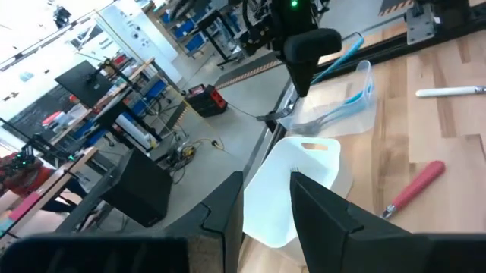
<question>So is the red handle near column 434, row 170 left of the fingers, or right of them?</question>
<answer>right</answer>
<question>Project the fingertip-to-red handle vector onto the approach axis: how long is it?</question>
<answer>21.1 centimeters</answer>
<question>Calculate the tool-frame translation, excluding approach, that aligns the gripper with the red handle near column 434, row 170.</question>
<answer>25.6 centimeters right, then 10.3 centimeters down</answer>
